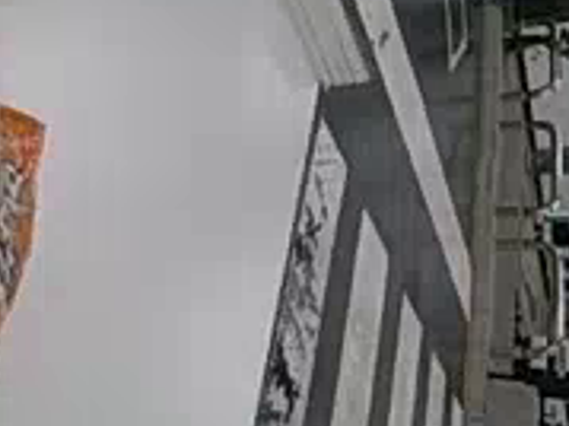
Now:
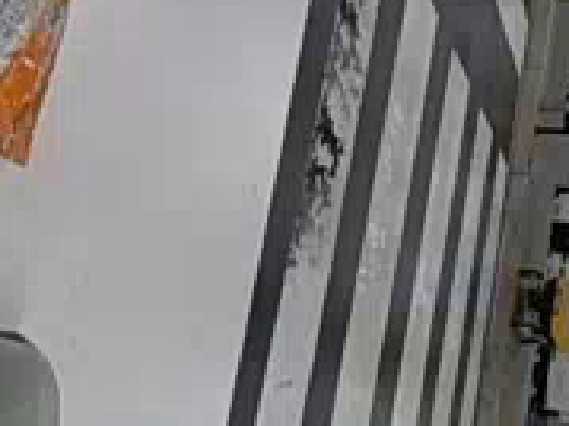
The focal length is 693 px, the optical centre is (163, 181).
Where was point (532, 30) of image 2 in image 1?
[476, 273]
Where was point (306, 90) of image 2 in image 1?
hidden
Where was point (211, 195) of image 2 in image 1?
out of view
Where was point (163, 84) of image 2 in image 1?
[118, 393]
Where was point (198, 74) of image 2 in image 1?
[159, 376]
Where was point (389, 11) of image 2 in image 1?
[342, 252]
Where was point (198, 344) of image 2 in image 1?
out of view
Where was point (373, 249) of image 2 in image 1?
out of view
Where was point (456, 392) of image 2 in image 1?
out of view
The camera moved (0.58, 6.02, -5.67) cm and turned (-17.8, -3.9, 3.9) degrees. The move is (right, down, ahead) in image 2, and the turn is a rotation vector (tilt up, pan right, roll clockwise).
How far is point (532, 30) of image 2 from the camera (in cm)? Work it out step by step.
Match in image 1: (476, 273)
Lens distortion: small
Without the rotation = (476, 273) rotated by (17.8, 3.9, -3.9) degrees = (538, 31)
Parallax in x = 538 - 532 = 6 px, too small to triangulate
Depth by eye ≈ 609.3 cm
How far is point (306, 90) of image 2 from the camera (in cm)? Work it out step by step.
Match in image 1: hidden, so can't triangulate
Depth by eye ≈ 242.4 cm
